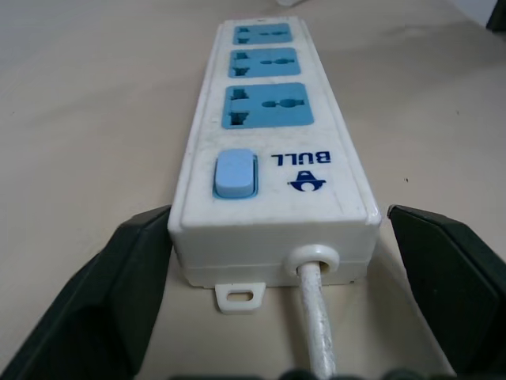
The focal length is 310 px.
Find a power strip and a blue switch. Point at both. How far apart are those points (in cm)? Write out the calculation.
Power strip: at (274, 197), depth: about 8.7 cm
Blue switch: at (236, 164), depth: about 9.1 cm
Offset in the image plane: about 1.5 cm
Depth offset = 9.1 - 8.7 = 0.4 cm
Straight-line distance = sqrt(offset in the image plane^2 + depth offset^2) = sqrt(1.5^2 + 0.4^2) = 1.6 cm
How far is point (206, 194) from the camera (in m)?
0.089
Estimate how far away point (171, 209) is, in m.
0.089
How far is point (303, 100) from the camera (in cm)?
12.0
